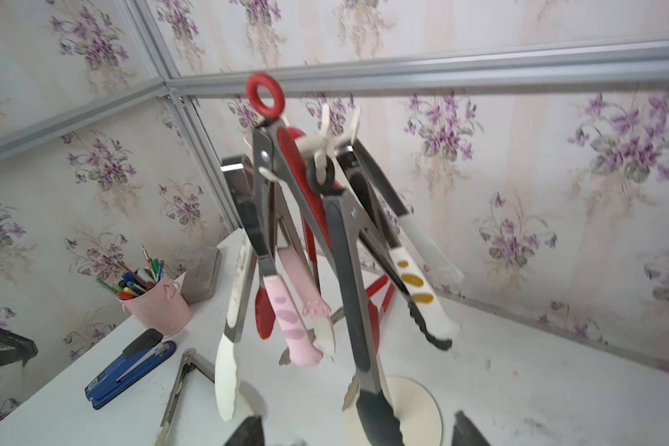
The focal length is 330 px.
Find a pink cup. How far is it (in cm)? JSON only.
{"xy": [160, 308], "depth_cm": 65.7}
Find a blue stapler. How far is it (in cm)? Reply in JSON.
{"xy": [141, 358], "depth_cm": 62.7}
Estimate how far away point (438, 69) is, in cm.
41.0
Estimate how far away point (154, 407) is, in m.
0.573
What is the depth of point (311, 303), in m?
0.291
